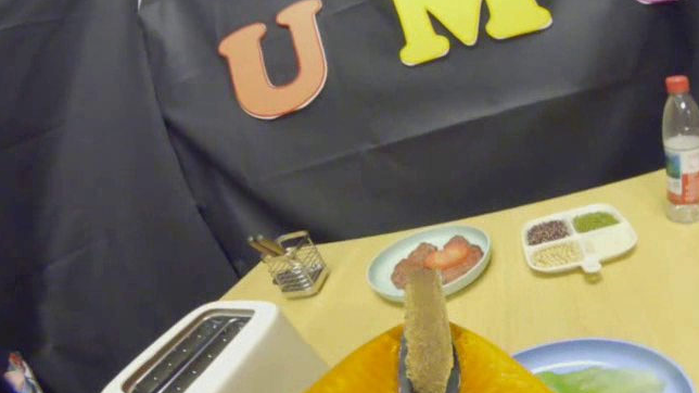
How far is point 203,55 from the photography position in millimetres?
910

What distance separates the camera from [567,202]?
1.786 feet

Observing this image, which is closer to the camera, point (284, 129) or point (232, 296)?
point (232, 296)

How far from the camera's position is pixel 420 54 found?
2.361 ft

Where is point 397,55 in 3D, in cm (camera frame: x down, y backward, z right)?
(-36.8, -73.8, 9.7)

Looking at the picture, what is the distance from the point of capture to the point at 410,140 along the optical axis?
784mm

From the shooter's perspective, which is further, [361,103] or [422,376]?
[361,103]

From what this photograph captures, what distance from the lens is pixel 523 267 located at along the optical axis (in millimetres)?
432

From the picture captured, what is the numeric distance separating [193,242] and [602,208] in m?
1.038

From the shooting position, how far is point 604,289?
30.7cm

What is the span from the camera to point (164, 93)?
945 mm

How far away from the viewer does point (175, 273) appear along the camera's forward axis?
0.920m

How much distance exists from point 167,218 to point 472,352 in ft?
3.350

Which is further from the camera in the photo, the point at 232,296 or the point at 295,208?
the point at 295,208

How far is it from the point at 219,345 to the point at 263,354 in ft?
0.145

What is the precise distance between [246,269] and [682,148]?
1.149 meters

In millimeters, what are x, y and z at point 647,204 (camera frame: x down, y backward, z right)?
(27, -402, 458)
